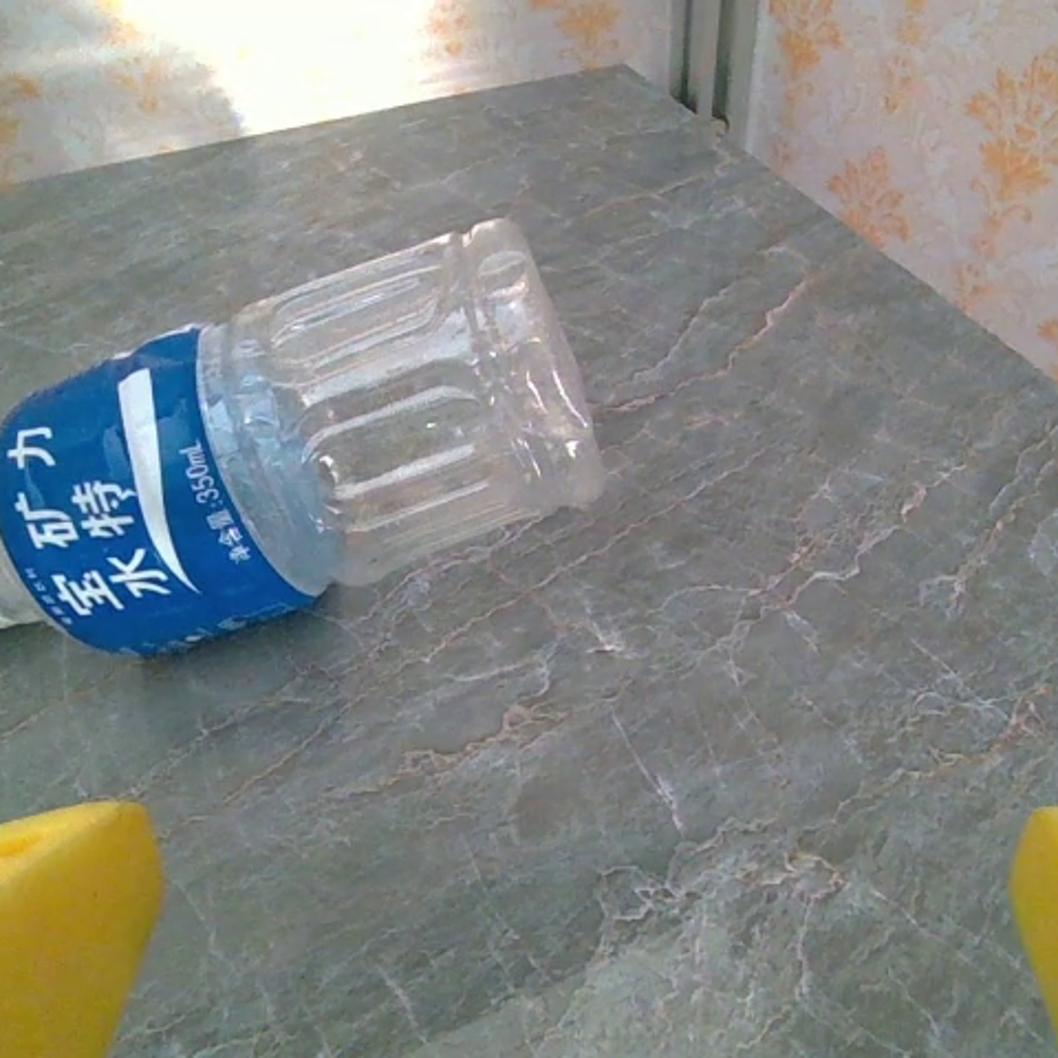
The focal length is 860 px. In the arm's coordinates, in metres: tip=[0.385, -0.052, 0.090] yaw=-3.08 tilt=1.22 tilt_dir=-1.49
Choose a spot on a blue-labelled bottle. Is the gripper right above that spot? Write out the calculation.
Blue-labelled bottle: at (382, 413)
Where the gripper would land: (610, 1031)
Offset right in the picture: about -0.040 m
Offset up in the picture: about 0.094 m
Picture right, in the arm's axes = (cos(yaw), sin(yaw)) = (cos(-3.08), sin(-3.08)) = (-0.998, -0.062)
Picture up, in the arm's axes = (-sin(yaw), cos(yaw)) = (0.062, -0.998)
Move = offset right * picture right + offset up * picture up = -0.040 * (-0.998, -0.062) + 0.094 * (0.062, -0.998) = (0.046, -0.091) m
Goal = tip + move = (0.385, -0.052) + (0.046, -0.091) = (0.431, -0.143) m
Length of the move = sqrt(0.046^2 + (-0.091)^2) = 0.102 m
Lined up (within 0.02 m)? 0.102 >= 0.02, so no
